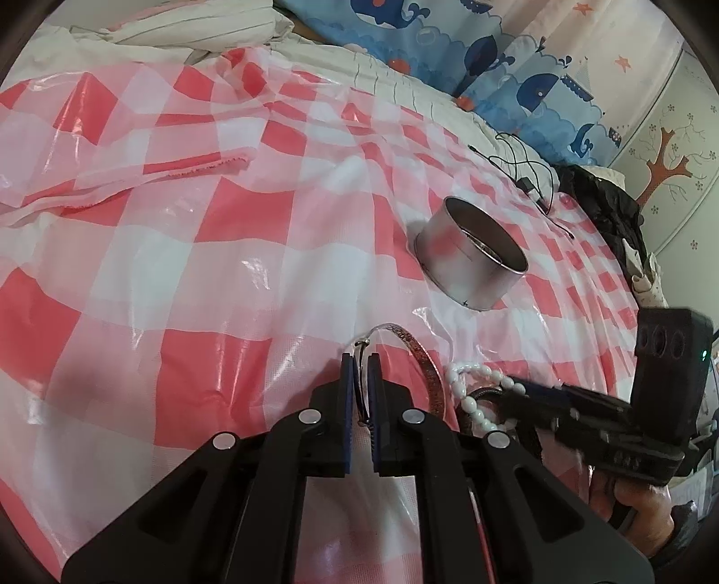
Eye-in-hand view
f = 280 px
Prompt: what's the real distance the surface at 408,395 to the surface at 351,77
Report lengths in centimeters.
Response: 74.2 cm

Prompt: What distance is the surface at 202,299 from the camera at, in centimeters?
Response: 12.0 cm

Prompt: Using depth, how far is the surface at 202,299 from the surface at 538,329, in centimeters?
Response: 28.8 cm

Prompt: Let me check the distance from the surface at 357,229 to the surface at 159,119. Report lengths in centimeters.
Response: 21.3 cm

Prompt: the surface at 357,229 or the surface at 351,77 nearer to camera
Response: The surface at 357,229

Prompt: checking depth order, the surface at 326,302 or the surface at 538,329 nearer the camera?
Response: The surface at 326,302

